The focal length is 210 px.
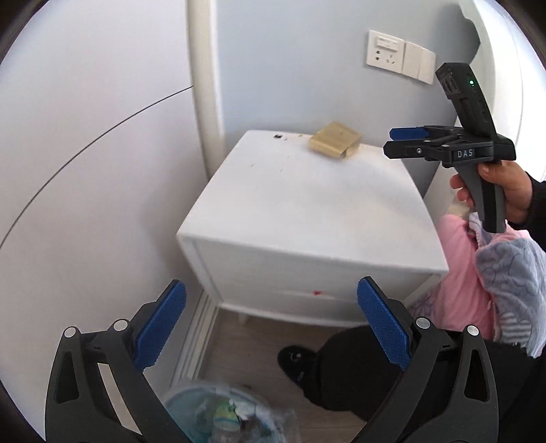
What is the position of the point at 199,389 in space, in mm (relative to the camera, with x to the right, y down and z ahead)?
(-135, 320, 294)

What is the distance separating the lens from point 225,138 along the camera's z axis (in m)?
0.52

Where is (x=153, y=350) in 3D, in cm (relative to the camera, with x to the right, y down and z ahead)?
(-4.6, 5.0, 6.3)

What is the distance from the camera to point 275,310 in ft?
1.38

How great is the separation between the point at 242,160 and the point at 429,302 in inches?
18.67

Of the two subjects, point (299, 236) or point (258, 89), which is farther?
point (258, 89)

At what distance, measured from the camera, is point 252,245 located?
259mm

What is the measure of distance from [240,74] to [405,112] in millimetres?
396

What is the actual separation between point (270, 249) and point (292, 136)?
1.080 ft

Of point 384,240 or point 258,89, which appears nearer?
point 384,240

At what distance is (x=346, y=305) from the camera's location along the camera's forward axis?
13.23 inches

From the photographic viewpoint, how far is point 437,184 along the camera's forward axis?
0.42 meters

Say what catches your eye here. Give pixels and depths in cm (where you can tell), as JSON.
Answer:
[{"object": "white nightstand", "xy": [307, 211], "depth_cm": 30.0}, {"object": "lined trash bin", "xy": [225, 413]}, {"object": "white pipe", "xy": [204, 85], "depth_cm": 38.8}, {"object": "flat tan cardboard box", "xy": [334, 144], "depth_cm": 38.9}, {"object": "wall socket", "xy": [385, 51]}]

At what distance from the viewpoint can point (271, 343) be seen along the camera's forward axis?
64.8 centimetres

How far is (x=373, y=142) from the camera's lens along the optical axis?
45.1cm

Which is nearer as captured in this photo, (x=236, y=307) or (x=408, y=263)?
(x=408, y=263)

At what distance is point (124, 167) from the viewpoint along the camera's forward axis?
0.26 m

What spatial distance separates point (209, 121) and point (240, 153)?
0.476 ft
